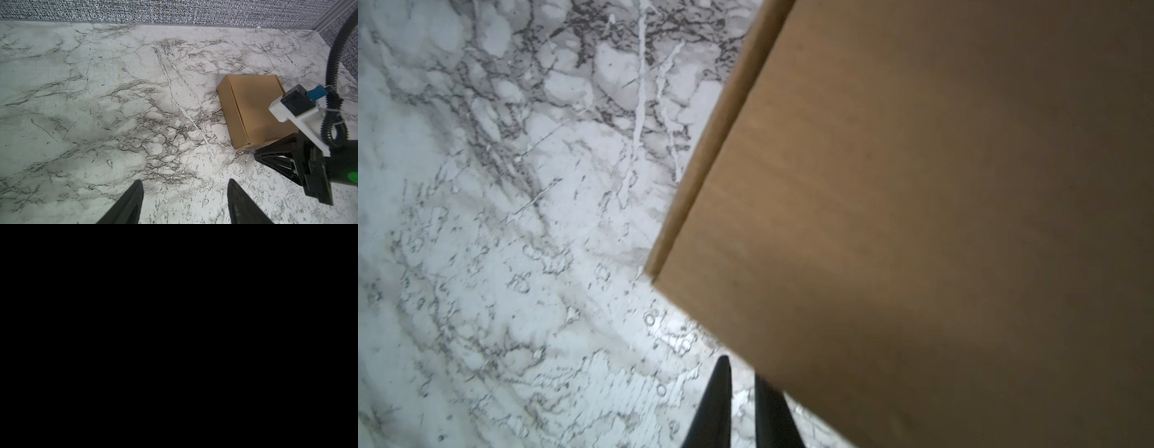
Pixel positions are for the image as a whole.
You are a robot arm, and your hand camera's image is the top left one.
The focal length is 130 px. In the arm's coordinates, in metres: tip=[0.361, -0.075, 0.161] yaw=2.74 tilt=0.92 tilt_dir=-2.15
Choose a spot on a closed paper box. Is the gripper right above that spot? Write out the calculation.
Closed paper box: at (255, 111)
Going straight down, the gripper lands at: (165, 179)
Error right in the image ≈ 0.177 m
Error up in the image ≈ 0.121 m
Image right, in the arm's axes = (cos(yaw), sin(yaw)) = (cos(2.74), sin(2.74)) = (-0.920, 0.391)
Image up, in the arm's axes = (-sin(yaw), cos(yaw)) = (-0.391, -0.920)
Move = error right · image right + error up · image up = 0.177 · (-0.920, 0.391) + 0.121 · (-0.391, -0.920) = (-0.210, -0.042) m
Target = tip + move = (0.361, -0.075) + (-0.210, -0.042) = (0.151, -0.117) m
Length of the move = √((-0.210)² + (-0.042)²) = 0.214 m
Lined up (within 0.02 m)? 0.214 ≥ 0.02, so no
